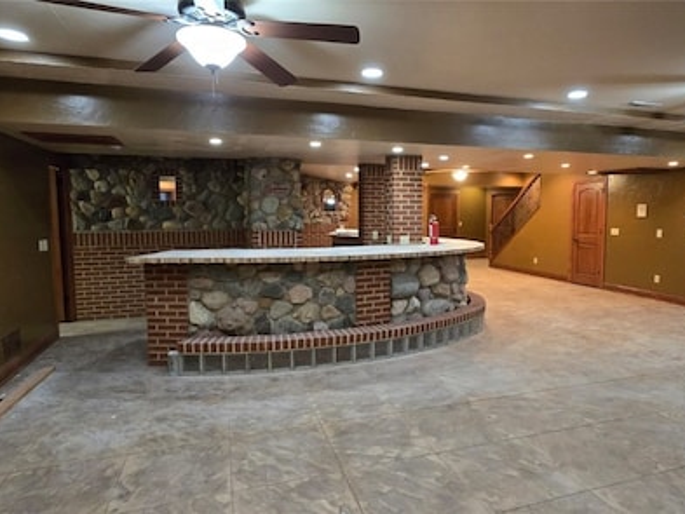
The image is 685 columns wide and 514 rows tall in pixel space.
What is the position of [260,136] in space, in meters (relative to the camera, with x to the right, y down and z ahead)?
(-0.72, -1.07, 4.25)

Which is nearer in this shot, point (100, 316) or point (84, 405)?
point (84, 405)

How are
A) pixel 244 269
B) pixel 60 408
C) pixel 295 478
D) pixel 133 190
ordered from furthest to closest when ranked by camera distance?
pixel 133 190 → pixel 244 269 → pixel 60 408 → pixel 295 478

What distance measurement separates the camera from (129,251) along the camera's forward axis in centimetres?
610

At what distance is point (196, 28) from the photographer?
2273mm

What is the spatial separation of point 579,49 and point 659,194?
5.10 m

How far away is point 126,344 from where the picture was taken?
4842 mm

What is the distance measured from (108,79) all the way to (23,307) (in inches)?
87.4

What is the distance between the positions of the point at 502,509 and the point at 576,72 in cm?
295

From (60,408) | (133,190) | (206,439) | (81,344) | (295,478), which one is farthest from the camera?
(133,190)

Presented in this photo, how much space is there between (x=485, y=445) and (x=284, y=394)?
4.83ft

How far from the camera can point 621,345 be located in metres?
4.44

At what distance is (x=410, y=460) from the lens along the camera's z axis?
2.42m

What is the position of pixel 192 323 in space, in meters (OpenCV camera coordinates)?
(-1.25, 0.56, 4.07)

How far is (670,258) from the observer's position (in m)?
6.58

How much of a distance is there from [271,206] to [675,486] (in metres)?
4.94

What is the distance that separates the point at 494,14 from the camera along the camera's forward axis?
2431 mm

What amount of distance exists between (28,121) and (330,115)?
231 cm

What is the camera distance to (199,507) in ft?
6.93

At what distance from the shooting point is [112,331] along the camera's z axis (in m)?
5.37

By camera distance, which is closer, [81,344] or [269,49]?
[269,49]

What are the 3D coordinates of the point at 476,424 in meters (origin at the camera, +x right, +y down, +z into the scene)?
(0.83, 1.02, 2.81)

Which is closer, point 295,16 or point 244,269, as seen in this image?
point 295,16
